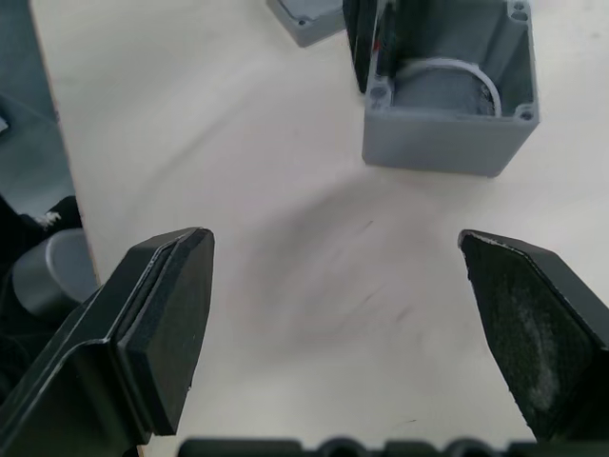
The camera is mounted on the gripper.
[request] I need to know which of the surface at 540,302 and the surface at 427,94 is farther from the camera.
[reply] The surface at 427,94.
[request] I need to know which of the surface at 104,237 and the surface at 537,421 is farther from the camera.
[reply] The surface at 104,237.
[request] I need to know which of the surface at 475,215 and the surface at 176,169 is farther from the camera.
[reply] The surface at 176,169.
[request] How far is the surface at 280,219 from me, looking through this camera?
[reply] Roughly 182 mm.
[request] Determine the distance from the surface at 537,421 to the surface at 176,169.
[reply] Roughly 189 mm.
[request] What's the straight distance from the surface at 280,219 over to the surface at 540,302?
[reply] Roughly 127 mm.
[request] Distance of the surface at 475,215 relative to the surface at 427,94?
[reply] Roughly 68 mm.
